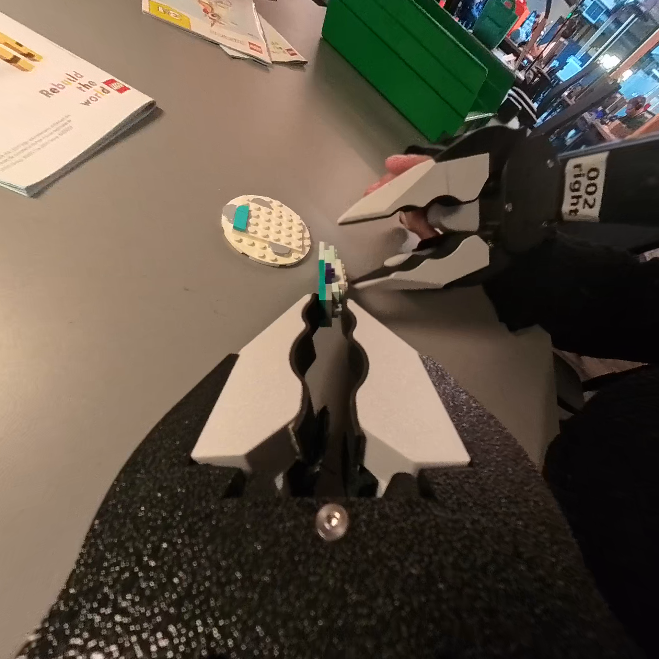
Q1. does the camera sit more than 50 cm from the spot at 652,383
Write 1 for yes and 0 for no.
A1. 0

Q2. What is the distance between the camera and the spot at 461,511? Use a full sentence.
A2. The camera sees the spot at 461,511 at a depth of 5.4 cm.

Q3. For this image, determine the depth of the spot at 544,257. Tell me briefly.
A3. The spot at 544,257 sits 28.7 cm from the camera.

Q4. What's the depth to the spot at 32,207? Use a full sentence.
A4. From the lens, the spot at 32,207 is about 13.9 cm away.

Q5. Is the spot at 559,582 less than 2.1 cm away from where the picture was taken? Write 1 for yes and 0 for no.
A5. 0

